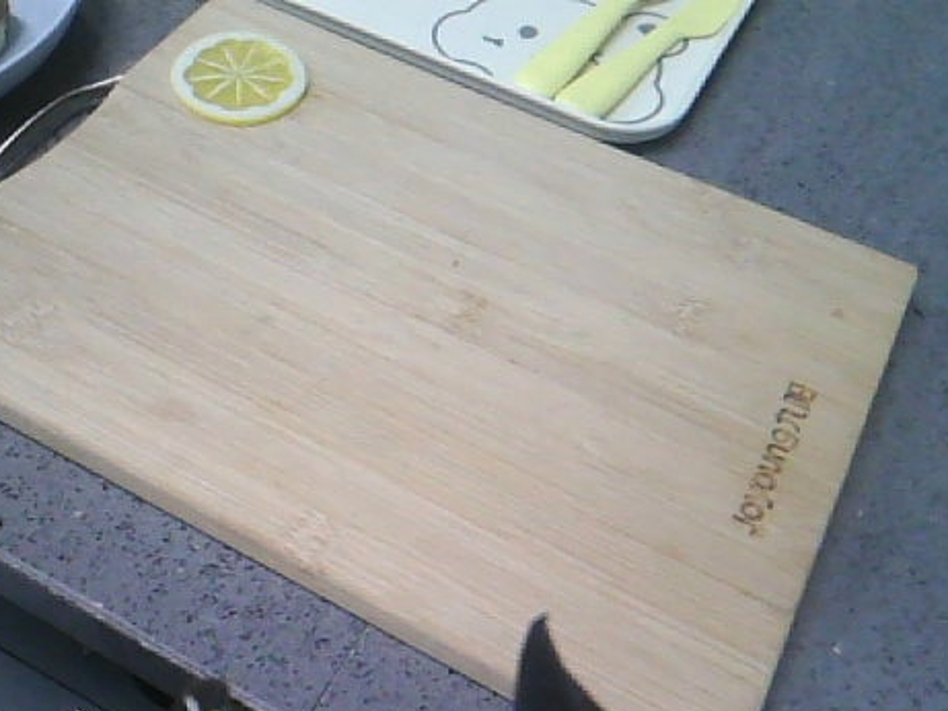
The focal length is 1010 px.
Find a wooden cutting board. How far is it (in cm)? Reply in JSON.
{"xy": [482, 370], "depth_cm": 36.3}
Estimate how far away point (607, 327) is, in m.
0.377
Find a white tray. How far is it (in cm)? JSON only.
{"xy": [478, 42], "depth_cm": 48.5}
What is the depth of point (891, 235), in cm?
43.4
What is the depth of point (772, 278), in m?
0.394
